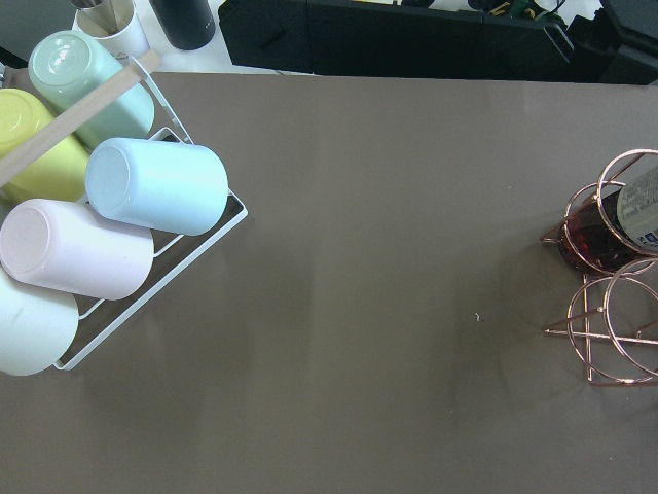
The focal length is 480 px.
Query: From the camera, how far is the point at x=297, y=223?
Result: around 48.2 cm
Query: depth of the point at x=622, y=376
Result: around 43.1 cm
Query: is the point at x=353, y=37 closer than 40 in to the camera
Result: yes
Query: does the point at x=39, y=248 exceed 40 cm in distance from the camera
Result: no
